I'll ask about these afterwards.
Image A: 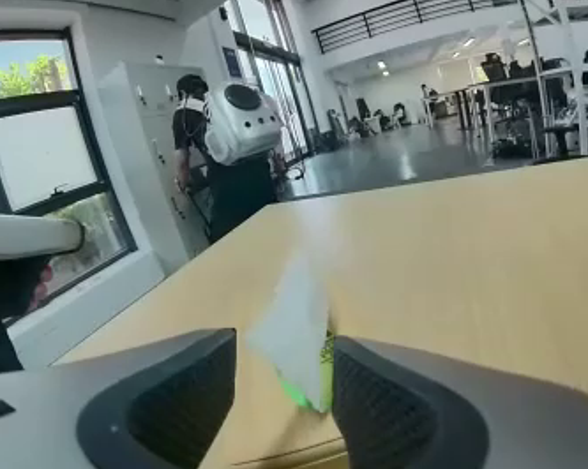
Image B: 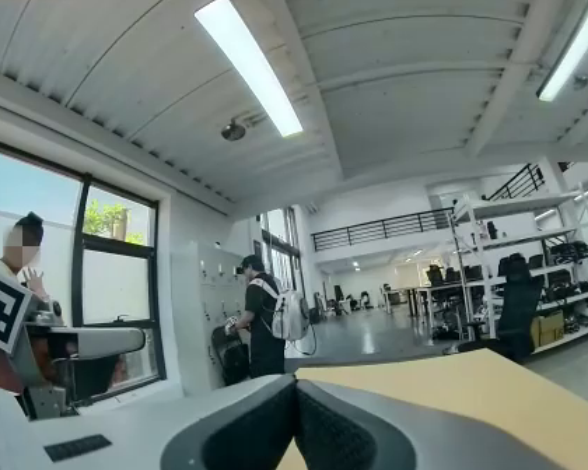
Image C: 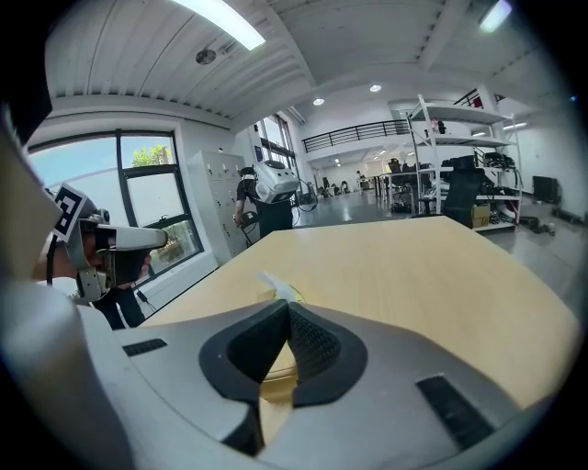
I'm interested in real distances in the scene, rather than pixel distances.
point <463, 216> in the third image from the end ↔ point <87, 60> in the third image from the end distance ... 266 cm
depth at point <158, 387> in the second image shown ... 161 cm
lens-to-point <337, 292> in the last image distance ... 29 cm
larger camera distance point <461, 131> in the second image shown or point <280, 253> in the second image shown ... point <280, 253> in the second image shown
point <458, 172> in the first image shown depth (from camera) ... 214 cm
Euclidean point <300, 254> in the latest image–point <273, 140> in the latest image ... 494 cm
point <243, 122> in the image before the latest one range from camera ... 198 cm
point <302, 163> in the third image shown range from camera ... 486 cm
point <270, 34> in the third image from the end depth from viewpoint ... 419 cm
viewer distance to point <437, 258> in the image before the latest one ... 489 cm
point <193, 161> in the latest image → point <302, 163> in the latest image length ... 407 cm
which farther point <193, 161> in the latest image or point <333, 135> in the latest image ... point <333, 135> in the latest image
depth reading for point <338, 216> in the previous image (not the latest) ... 532 cm
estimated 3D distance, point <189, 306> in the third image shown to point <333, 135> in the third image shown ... 568 cm
